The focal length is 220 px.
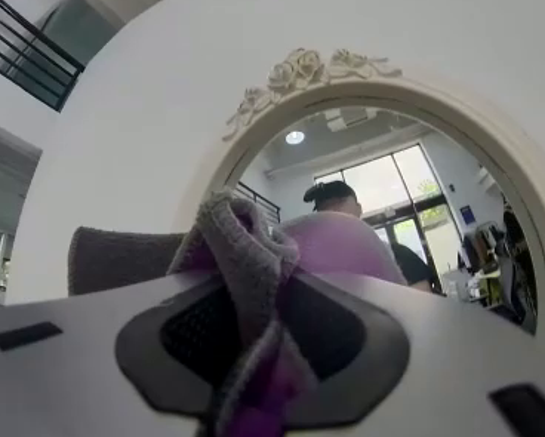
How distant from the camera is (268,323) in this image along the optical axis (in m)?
0.10

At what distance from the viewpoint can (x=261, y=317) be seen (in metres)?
0.10

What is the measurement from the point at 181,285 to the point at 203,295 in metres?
0.01

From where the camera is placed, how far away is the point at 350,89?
0.29 m

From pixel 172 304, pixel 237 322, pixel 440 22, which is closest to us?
pixel 172 304

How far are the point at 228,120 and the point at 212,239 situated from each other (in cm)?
32.2

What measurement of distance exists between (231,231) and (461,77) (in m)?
0.34

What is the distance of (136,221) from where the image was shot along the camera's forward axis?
416 mm

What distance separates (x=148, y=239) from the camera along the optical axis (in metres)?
0.11

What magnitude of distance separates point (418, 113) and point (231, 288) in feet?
1.08

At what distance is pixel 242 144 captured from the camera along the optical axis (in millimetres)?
355

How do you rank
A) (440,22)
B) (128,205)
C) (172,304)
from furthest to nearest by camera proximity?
(128,205) → (440,22) → (172,304)

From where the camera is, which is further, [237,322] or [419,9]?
[419,9]

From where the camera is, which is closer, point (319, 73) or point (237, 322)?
point (237, 322)

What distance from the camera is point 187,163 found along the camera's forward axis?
15.22 inches

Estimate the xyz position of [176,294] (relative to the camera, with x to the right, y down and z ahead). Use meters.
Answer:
(-0.035, 0.029, 0.082)

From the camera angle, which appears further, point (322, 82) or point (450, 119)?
point (322, 82)

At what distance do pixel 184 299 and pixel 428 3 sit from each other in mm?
513

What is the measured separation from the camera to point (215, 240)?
9.5 centimetres

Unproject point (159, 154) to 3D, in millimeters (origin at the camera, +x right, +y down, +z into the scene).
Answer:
(-247, -128, 439)

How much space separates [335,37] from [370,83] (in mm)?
128

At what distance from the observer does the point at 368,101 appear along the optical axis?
0.980ft

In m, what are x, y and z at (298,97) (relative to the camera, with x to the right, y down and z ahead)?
(0.044, -0.191, 0.320)
